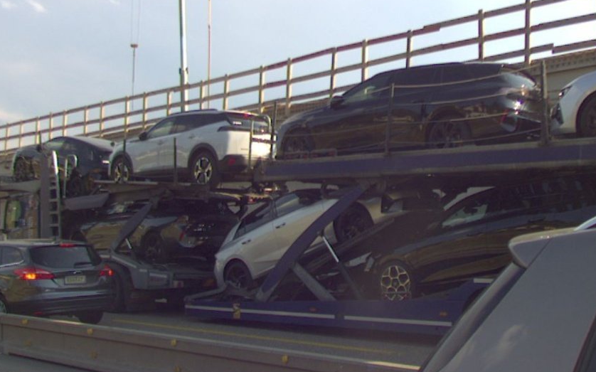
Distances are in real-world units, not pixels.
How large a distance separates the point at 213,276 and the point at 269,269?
6.16 feet

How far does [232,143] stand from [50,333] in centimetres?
513

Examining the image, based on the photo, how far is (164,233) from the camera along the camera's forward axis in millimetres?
14085

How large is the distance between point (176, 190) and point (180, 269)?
56.2 inches

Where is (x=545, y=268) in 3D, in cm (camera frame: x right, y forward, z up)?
(56, 158, -18)

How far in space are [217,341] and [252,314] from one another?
4.74 ft

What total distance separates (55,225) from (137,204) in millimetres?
2914

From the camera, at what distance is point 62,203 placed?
1574cm

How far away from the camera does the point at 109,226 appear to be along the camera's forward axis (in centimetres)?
1505

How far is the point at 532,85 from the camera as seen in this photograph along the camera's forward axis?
914 centimetres

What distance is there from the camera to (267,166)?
12.8m

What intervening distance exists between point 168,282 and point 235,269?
175 cm

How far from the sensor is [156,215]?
13370mm

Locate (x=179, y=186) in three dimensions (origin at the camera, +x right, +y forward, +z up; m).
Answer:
(-2.19, 13.21, -0.03)

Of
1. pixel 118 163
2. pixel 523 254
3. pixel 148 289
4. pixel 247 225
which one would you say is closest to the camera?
pixel 523 254

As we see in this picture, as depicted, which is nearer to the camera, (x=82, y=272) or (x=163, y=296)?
(x=82, y=272)

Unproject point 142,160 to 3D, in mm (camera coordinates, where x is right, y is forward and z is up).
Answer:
(-3101, 14284, 484)

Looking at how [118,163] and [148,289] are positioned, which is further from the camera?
[118,163]

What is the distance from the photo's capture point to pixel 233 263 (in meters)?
14.9

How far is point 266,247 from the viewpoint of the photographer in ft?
38.7

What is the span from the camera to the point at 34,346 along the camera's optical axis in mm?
8842

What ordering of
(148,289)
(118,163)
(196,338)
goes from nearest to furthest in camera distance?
(196,338) < (148,289) < (118,163)

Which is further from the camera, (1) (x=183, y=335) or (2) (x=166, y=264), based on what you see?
(2) (x=166, y=264)
